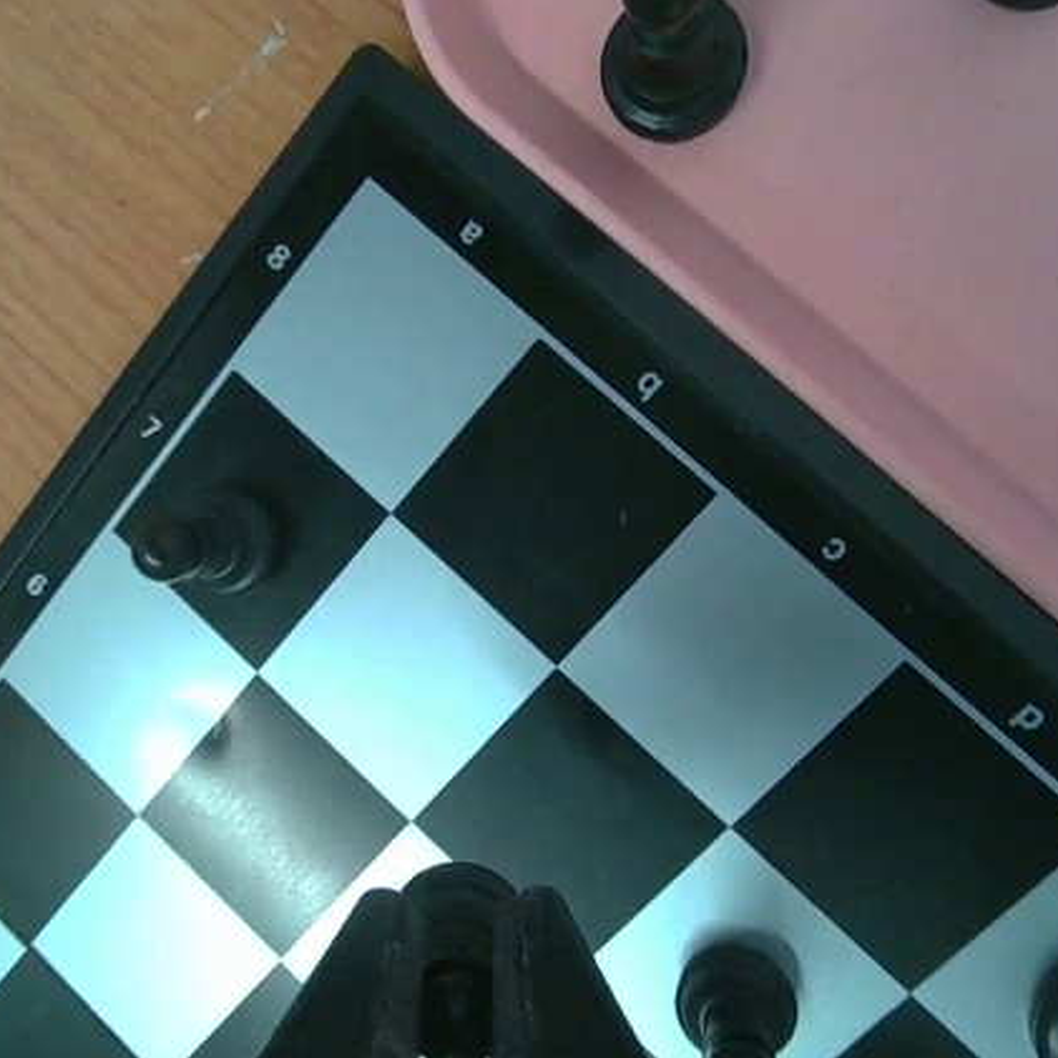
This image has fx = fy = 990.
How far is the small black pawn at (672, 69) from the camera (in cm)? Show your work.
True span ≈ 1.9 cm
Endpoints: (601, 69), (745, 69)
Span in pixels = 745 − 601 = 144 px
Depth = focal length × true span ÷ span in pixels = 990 × 1.9 ÷ 144 = 13.1 cm
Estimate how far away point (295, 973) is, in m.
0.150
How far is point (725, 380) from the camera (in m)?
0.127
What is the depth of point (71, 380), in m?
0.167
